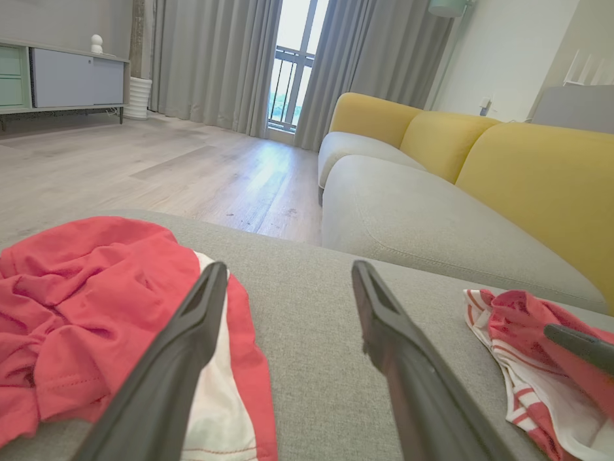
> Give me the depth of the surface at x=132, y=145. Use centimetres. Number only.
207.5
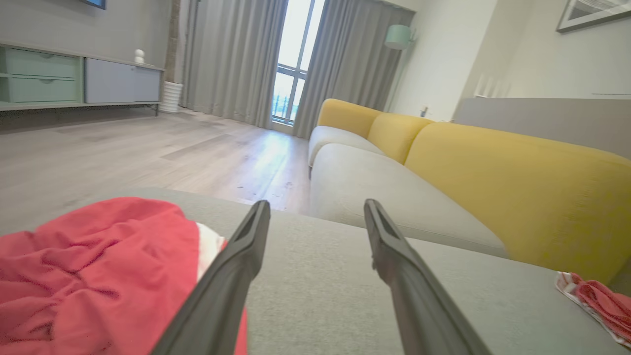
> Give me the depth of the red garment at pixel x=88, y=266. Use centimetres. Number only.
20.9
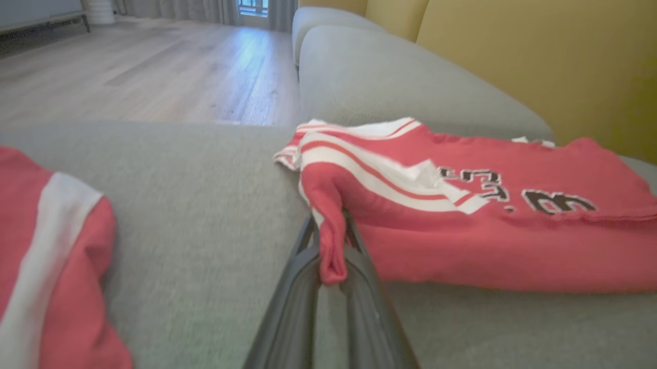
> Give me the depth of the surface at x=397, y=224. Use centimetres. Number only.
13.2
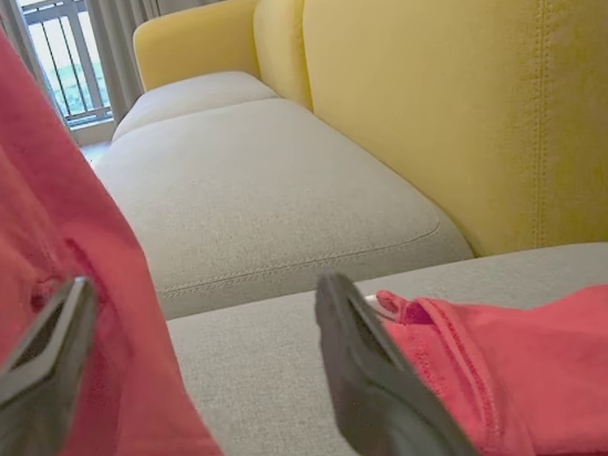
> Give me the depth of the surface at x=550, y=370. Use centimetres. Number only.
25.9
